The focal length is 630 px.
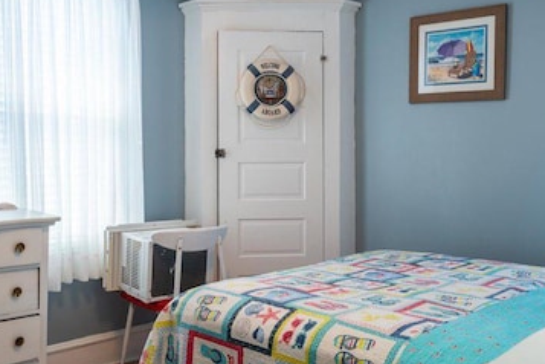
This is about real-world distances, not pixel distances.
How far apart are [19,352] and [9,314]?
7.1 inches

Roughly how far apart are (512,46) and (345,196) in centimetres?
131

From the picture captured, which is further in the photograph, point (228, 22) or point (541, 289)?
point (228, 22)

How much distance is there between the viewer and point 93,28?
3.51 meters

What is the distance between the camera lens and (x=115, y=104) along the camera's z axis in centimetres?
363

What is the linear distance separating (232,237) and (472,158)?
1514 millimetres

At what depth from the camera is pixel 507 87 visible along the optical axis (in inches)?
145

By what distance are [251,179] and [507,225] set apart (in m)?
1.52

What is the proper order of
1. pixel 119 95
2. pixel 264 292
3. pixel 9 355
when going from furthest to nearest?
1. pixel 119 95
2. pixel 9 355
3. pixel 264 292

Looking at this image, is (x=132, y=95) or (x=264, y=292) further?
(x=132, y=95)

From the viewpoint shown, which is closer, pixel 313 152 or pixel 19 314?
pixel 19 314

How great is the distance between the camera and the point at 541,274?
2623 mm

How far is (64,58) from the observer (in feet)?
11.1

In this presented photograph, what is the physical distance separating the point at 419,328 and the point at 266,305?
507 mm

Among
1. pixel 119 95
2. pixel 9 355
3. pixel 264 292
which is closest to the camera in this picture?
pixel 264 292

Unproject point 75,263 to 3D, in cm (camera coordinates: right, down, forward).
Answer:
(-110, 46, 343)

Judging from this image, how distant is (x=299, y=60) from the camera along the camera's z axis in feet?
13.4

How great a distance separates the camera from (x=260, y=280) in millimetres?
2428

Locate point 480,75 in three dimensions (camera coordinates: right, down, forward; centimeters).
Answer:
(118, -61, 376)

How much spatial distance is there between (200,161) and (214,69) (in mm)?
593

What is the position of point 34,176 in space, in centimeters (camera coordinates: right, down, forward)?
(-126, -3, 323)

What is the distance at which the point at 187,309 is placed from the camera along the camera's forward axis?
2.23 m

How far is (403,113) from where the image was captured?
408 cm
